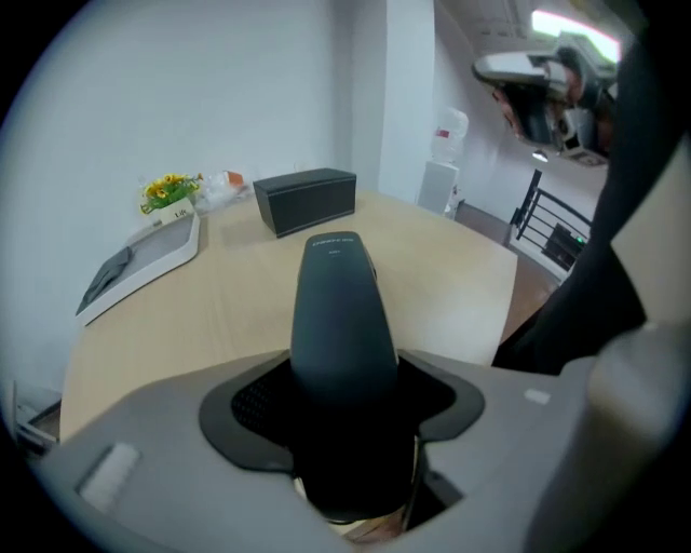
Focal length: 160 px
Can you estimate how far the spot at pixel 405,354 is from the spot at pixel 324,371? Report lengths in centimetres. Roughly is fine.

5 cm

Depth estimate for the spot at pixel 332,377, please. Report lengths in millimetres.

84 mm

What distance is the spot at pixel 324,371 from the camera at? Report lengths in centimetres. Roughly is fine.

9 cm

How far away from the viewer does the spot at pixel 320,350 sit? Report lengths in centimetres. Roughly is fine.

9 cm

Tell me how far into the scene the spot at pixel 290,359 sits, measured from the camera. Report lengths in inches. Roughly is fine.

4 in

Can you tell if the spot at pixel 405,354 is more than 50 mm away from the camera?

yes

